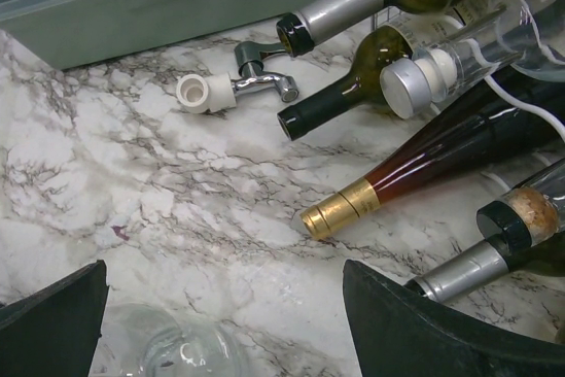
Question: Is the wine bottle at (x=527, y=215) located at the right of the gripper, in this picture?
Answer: yes

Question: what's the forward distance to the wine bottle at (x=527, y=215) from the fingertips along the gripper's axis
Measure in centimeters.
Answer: 4.6 centimeters

